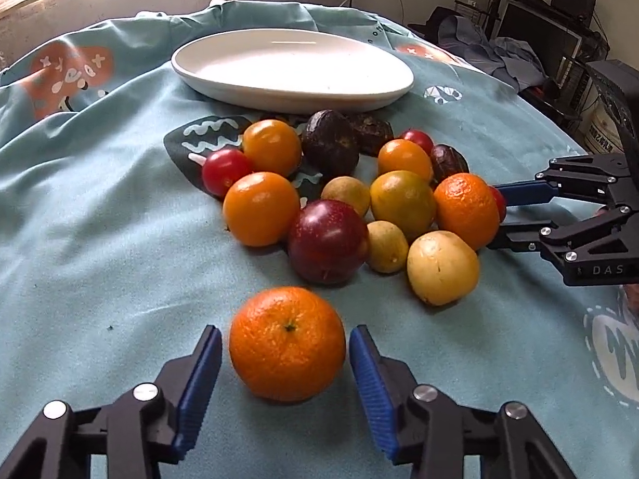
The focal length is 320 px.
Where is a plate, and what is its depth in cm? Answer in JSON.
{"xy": [262, 69], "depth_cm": 32.0}
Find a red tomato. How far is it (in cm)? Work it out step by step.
Pixel: (227, 165)
Endpoints: (204, 186), (243, 153)
Apparent span = sqrt((243 - 204)^2 + (186 - 153)^2) = 51 px
Real span: about 3.0 cm
Distance from the camera = focal length * real span / apparent span = 320 * 3.0 / 51 = 18.8 cm
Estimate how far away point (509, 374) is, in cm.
12.3
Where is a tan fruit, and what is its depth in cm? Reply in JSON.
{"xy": [441, 266], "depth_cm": 13.1}
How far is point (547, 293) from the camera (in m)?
0.154
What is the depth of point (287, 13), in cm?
40.4
